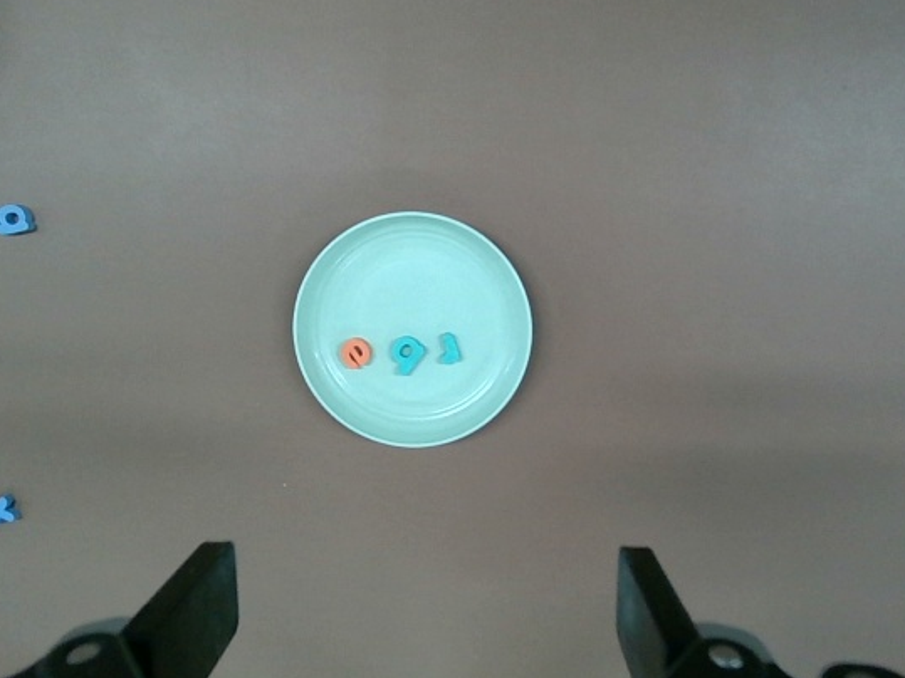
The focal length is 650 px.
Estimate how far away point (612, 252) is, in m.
0.55
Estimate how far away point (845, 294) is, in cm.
55.3
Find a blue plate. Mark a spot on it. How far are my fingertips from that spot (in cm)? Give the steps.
Where the fingertips would meet: at (433, 561), depth ≈ 16.4 cm
Blue plate: at (417, 287), depth ≈ 55.6 cm
Forward = object depth - fingertip depth = 55.6 - 16.4 = 39.2 cm
Right of the fingertips ≈ -3.9 cm
Down from the fingertips ≈ -9.1 cm
Total distance = √(forward² + right² + down²) = √(39.2² + (-3.9)² + (-9.1)²) = 40.4 cm
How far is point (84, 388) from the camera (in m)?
0.58
